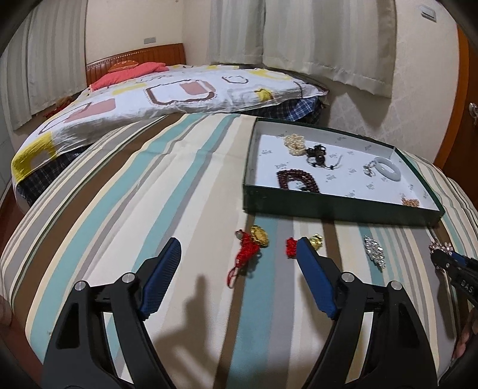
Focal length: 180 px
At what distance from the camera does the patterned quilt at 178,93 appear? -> 56.6 cm
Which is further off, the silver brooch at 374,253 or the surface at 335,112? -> the surface at 335,112
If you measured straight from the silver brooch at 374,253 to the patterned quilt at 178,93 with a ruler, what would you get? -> 69.3 cm
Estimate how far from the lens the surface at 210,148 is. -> 29.3 cm
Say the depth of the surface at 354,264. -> 14.4 cm
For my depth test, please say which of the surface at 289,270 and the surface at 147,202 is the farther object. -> the surface at 147,202
